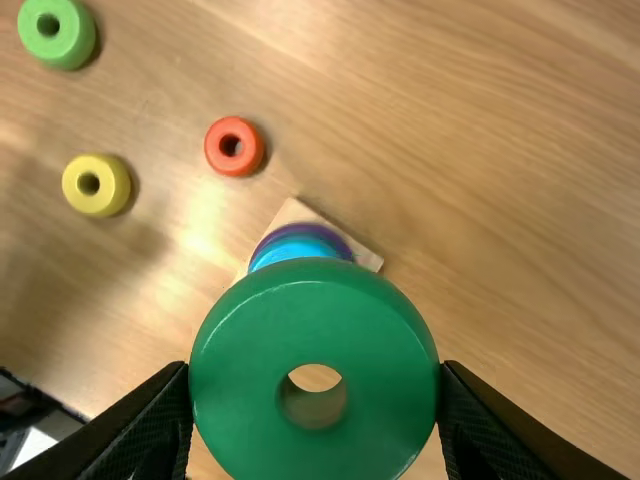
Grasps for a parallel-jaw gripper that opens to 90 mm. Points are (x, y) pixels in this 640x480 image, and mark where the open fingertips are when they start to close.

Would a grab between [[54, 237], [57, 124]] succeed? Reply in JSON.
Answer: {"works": false, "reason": "misses"}

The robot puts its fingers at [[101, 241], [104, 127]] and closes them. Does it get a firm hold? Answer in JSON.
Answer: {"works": true}

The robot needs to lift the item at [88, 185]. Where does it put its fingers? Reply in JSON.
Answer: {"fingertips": [[102, 141], [102, 228]]}

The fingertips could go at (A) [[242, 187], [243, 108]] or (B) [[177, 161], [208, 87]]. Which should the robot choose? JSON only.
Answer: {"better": "A", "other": "misses"}

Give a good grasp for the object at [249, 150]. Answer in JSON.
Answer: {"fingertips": [[218, 188], [255, 109]]}

